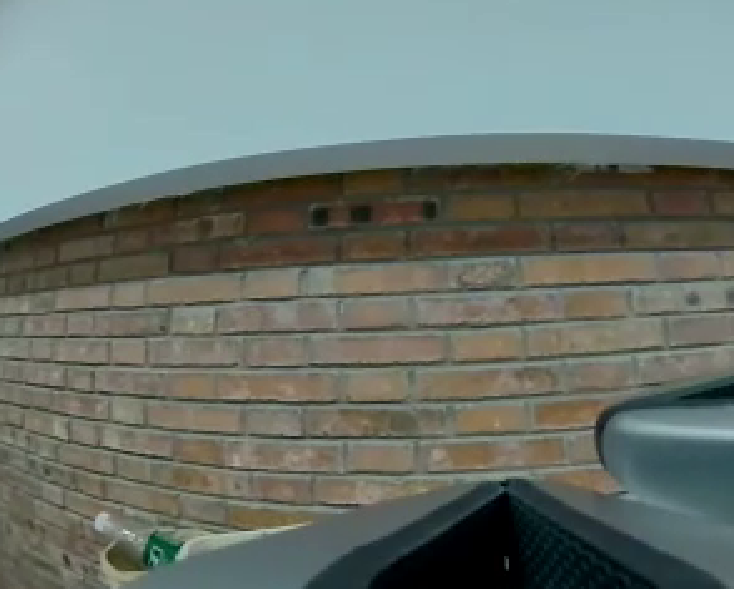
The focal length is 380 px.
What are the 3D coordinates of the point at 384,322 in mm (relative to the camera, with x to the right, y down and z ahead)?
(27, 45, 623)

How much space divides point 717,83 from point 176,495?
47.22 inches

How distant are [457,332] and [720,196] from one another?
0.542 meters

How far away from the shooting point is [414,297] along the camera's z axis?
0.613m

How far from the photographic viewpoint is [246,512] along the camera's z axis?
0.658m

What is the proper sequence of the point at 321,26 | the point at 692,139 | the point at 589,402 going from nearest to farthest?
the point at 692,139
the point at 589,402
the point at 321,26

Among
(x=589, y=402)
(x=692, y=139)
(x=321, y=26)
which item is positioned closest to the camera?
(x=692, y=139)

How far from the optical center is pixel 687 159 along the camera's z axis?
42.5cm

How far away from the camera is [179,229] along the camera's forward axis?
0.785m

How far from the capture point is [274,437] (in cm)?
65.9

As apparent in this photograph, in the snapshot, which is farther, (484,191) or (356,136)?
(484,191)

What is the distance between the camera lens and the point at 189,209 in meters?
0.784

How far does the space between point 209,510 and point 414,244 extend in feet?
2.054

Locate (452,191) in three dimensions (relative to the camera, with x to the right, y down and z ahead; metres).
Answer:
(0.137, -0.175, 0.617)

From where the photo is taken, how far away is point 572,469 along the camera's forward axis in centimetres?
49.2

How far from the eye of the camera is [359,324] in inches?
25.02

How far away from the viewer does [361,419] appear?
0.612 meters

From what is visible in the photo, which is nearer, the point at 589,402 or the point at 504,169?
the point at 589,402

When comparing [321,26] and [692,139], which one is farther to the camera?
[321,26]

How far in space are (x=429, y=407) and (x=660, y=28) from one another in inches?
28.23

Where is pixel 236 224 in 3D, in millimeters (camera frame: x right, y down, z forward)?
(-248, -130, 740)

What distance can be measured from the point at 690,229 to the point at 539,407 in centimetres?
40.9

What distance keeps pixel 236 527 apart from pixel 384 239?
59.0 centimetres
